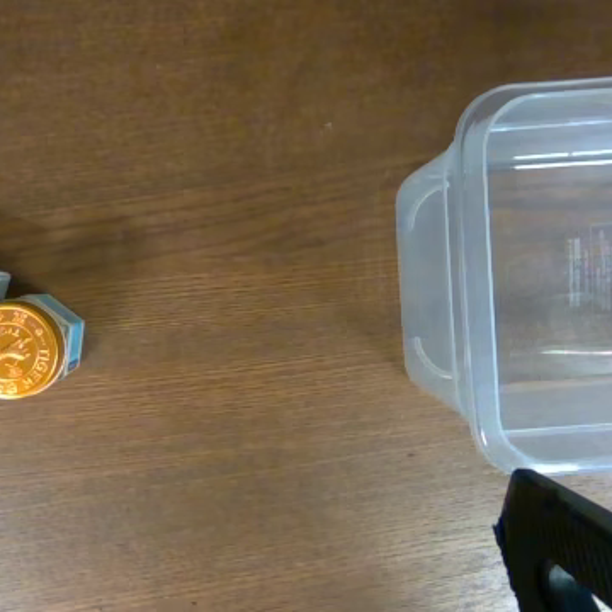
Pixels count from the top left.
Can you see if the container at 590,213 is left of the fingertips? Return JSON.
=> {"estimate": false}
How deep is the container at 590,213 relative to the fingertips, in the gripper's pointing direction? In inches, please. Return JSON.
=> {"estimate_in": 8.2}
